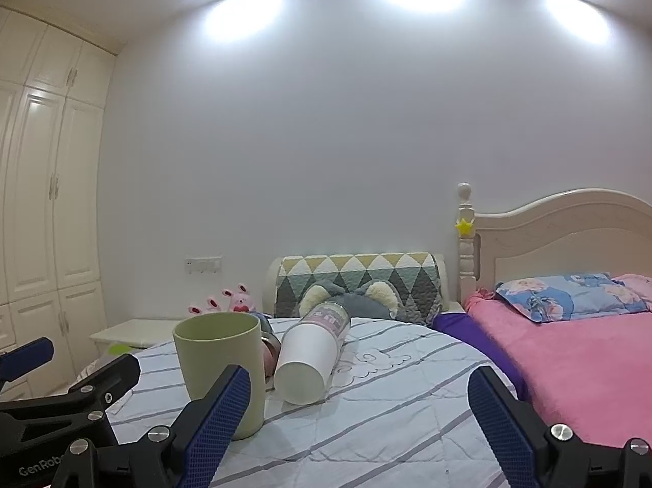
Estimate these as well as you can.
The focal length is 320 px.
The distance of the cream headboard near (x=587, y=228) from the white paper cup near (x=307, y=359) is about 1559 mm.
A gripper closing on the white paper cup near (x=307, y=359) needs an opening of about 57 mm.
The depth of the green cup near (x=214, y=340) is 212 mm.
